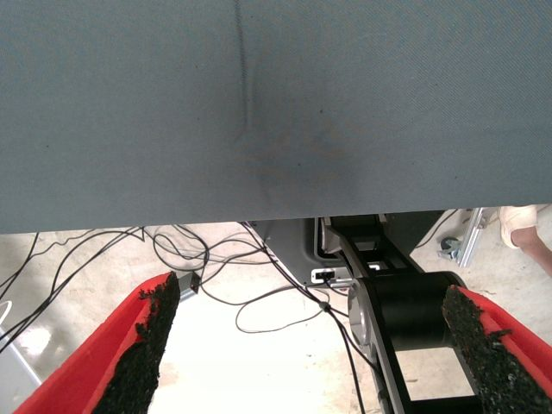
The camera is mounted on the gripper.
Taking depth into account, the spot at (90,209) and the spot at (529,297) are 192.6cm apart.
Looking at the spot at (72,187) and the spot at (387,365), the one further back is the spot at (387,365).
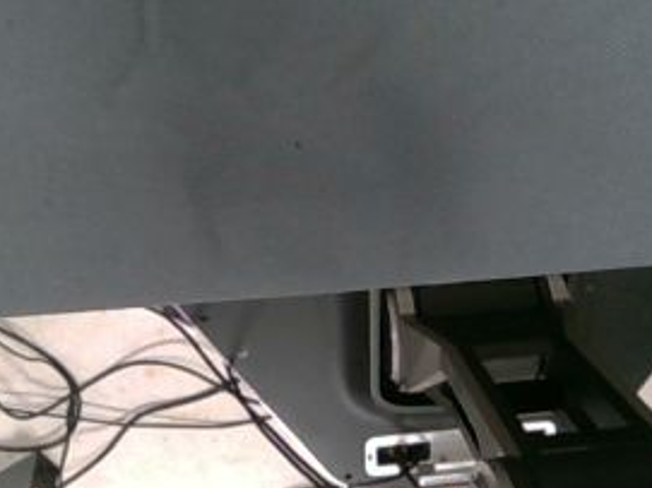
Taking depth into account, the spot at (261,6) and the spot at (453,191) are 6.7cm apart.
